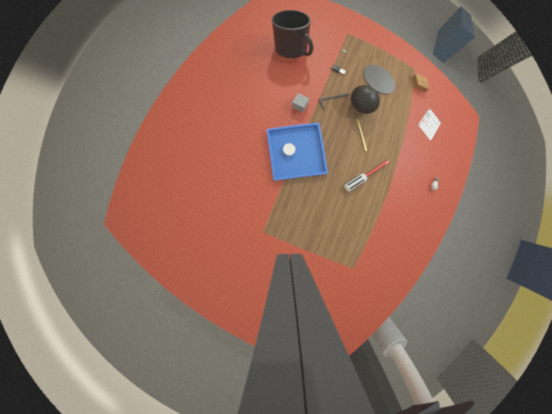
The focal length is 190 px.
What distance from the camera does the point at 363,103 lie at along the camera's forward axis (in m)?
0.31

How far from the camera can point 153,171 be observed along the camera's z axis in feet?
1.32

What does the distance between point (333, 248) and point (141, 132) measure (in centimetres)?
59.0

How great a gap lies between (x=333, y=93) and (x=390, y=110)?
150mm

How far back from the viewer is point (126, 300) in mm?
1220

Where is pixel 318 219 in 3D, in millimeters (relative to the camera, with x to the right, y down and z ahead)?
(90, 27, 383)

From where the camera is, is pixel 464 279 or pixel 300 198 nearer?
pixel 300 198

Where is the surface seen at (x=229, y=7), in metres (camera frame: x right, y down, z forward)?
(-0.423, -1.820, 0.935)

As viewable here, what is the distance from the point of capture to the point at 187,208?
0.40 metres

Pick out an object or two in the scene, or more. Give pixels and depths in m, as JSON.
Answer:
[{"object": "ball", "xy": [365, 99], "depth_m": 0.298}, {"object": "tray", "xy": [303, 154], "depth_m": 0.372}, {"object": "screwdriver", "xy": [361, 178], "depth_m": 0.353}, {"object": "hex key", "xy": [330, 97], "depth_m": 0.355}, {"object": "cube", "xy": [300, 103], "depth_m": 0.340}, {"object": "plug", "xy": [338, 69], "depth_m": 0.343}]

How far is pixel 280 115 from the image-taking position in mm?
371

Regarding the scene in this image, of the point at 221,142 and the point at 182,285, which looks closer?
the point at 221,142

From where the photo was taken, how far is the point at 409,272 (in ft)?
1.24

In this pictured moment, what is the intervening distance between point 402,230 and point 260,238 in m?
0.34

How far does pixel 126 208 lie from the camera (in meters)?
0.42

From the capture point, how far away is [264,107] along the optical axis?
0.37 m

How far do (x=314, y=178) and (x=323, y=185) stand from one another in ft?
0.07
